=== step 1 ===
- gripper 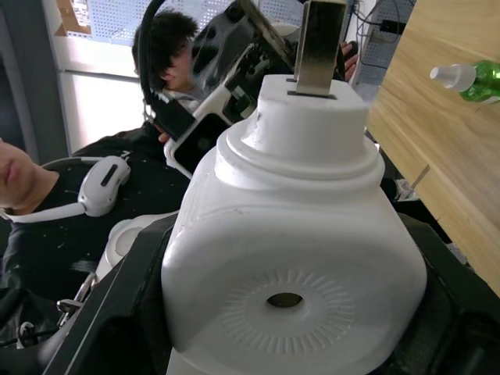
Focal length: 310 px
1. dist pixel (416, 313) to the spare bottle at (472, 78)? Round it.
The segment joining pixel (416, 313) and the spare bottle at (472, 78) has a length of 0.38 metres.
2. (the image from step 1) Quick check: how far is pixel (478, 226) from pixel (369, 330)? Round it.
Pixel (369, 330) lies at a distance from pixel (478, 226) of about 0.38 metres.
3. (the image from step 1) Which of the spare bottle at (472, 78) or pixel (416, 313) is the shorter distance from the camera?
Weighing the spare bottle at (472, 78) against pixel (416, 313) for camera distance, the nearer is pixel (416, 313).
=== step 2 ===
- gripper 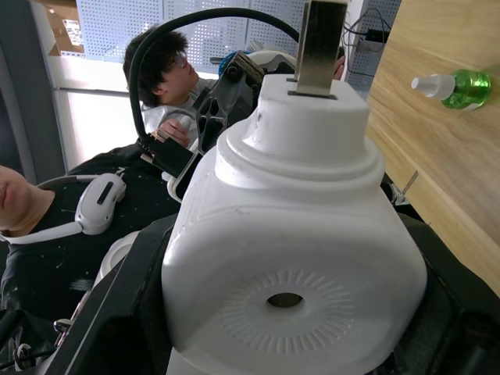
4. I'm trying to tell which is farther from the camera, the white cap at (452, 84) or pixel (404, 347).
Given the white cap at (452, 84) and pixel (404, 347), the farther one from the lens is the white cap at (452, 84).
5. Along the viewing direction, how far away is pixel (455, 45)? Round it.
The depth of pixel (455, 45) is 0.41 metres.
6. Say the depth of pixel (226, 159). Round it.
Looking through the camera, pixel (226, 159) is about 0.07 metres away.
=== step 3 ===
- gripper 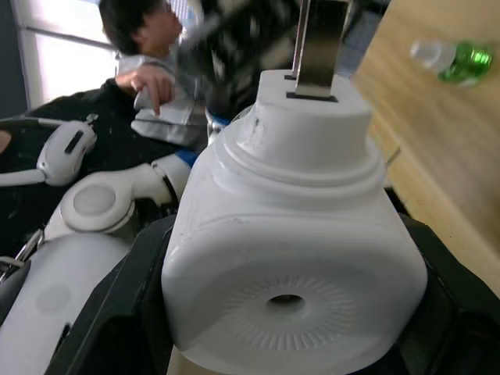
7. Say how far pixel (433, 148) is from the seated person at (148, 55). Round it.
Straight-line distance, pixel (433, 148) to the seated person at (148, 55): 0.86 metres.
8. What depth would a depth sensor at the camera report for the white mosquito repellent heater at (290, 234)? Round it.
The camera's distance to the white mosquito repellent heater at (290, 234) comes out to 0.06 metres.
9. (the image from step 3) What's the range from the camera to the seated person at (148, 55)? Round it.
The camera sees the seated person at (148, 55) at a depth of 0.95 metres.
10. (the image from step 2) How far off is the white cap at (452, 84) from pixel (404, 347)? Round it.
The real-world distance between pixel (404, 347) and the white cap at (452, 84) is approximately 0.38 metres.
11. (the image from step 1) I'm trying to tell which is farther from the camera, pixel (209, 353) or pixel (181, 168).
Of pixel (209, 353) and pixel (181, 168), the camera is farther from pixel (181, 168).
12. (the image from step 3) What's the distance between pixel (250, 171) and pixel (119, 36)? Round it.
The segment joining pixel (250, 171) and pixel (119, 36) has a length of 1.05 metres.
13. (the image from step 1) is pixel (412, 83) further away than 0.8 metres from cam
No.
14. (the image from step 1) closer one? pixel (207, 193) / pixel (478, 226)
Measured from the camera, the closer of pixel (207, 193) and pixel (478, 226) is pixel (207, 193).
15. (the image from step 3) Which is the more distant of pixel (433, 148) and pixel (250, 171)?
Of pixel (433, 148) and pixel (250, 171), the more distant from the viewpoint is pixel (433, 148).
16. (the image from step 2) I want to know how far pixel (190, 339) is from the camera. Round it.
Pixel (190, 339) lies at roughly 0.07 metres from the camera.
